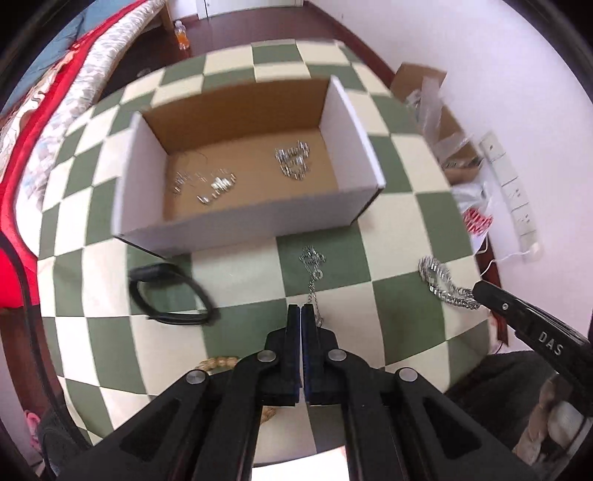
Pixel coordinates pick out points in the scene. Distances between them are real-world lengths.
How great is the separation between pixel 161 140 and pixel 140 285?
0.145 m

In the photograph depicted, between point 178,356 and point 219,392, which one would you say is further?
point 178,356

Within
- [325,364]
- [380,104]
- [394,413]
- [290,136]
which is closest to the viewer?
[394,413]

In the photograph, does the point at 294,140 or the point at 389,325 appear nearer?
the point at 389,325

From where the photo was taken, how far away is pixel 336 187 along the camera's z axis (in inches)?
8.30

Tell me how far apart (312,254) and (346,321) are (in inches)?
2.57

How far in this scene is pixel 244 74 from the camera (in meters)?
0.243

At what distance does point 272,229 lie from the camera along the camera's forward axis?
174mm

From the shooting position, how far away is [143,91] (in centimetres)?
23.0

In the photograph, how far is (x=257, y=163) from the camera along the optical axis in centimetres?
20.9

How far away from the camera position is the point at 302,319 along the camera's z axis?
0.375ft

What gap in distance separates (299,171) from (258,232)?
3.10 inches

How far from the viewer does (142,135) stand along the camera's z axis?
14.6 cm

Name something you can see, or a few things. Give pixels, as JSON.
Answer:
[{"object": "thin chain necklace", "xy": [313, 274]}]

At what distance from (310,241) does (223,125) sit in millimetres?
143

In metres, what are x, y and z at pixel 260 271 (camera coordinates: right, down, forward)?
(-0.031, 0.017, 0.188)

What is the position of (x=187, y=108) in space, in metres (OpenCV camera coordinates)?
(-0.098, -0.127, 0.156)

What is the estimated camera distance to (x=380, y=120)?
0.784ft
